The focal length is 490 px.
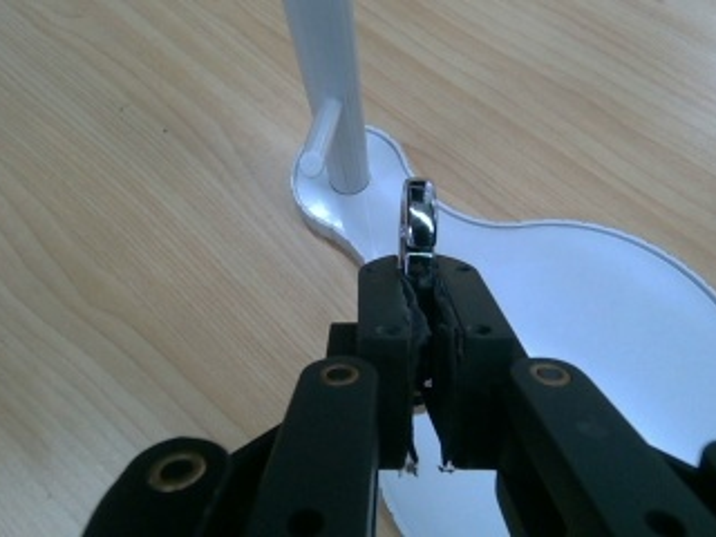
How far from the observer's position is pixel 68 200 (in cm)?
26.5

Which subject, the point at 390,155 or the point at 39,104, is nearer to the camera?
the point at 390,155

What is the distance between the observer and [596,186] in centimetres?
24.1

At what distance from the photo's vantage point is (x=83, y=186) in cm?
26.6

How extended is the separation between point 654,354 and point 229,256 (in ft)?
0.660

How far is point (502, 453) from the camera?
0.249ft

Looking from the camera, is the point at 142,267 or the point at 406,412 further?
the point at 142,267

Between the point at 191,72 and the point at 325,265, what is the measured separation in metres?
0.144

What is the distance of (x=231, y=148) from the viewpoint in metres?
0.266

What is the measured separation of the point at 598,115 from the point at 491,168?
0.217 ft

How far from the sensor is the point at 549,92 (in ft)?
0.851

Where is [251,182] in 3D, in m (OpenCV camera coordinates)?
(-0.056, -0.045, 0.258)

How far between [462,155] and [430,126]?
2.4 cm

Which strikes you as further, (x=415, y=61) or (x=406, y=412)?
(x=415, y=61)

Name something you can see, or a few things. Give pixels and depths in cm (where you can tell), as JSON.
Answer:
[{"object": "small shiny metal ring", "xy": [419, 220]}, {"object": "short peg", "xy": [321, 137], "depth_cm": 14.2}]

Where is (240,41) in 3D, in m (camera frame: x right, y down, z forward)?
(-0.069, -0.134, 0.287)

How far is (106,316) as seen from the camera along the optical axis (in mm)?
243

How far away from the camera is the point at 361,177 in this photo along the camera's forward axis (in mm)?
229
